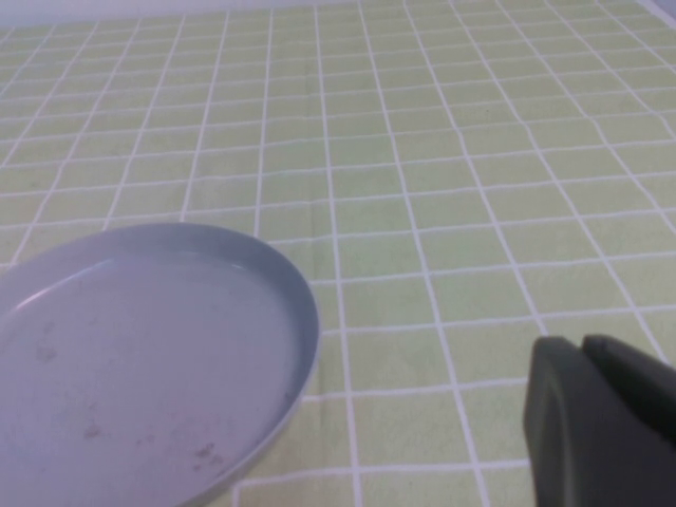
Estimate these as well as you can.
Query: How far from the spot at x=406, y=270 is the spot at x=354, y=376 in centimetres?
Result: 8.4 centimetres
Query: In terms of depth, which comes first from the camera: the spot at x=354, y=376 or the spot at x=583, y=108?
Result: the spot at x=354, y=376
Query: What's the as-the-crow-flies distance from the spot at x=547, y=263 to the spot at x=401, y=62 in centimetres?
Result: 29.8 centimetres
Query: How far into the scene is the spot at x=632, y=246, counting from the camera in centimetres?
Result: 38.4 centimetres
